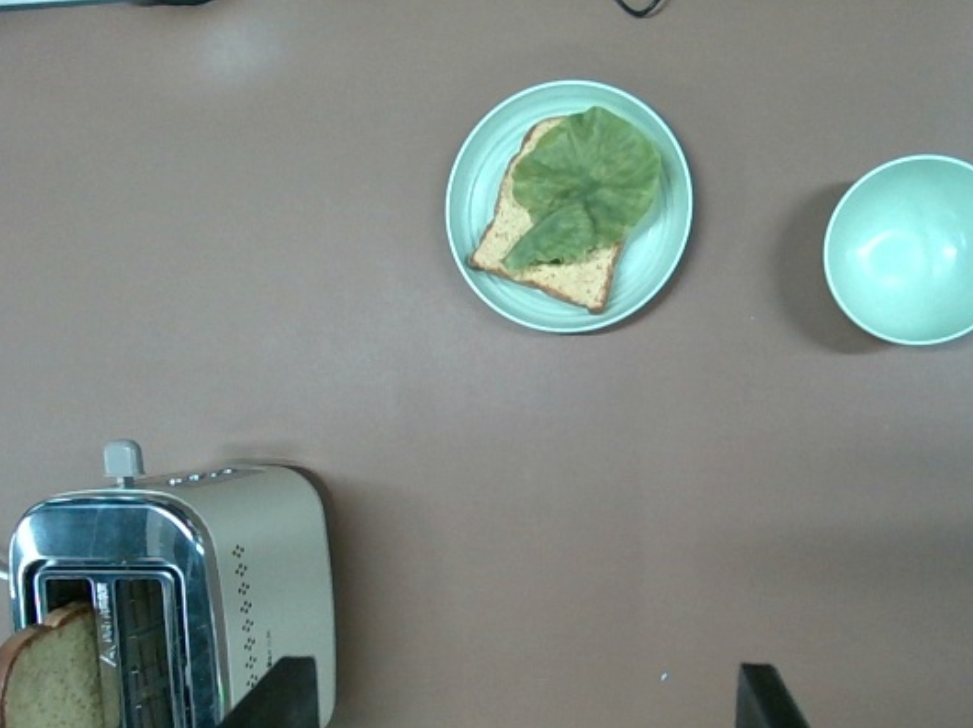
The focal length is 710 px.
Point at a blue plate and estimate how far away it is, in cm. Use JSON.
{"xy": [654, 246], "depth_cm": 57.2}
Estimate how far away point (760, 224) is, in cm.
57.0
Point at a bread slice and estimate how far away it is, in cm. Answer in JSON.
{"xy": [43, 692], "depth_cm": 45.5}
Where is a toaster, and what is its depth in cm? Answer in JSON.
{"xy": [202, 567], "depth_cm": 46.1}
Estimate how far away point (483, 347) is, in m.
0.605
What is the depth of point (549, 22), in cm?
57.9
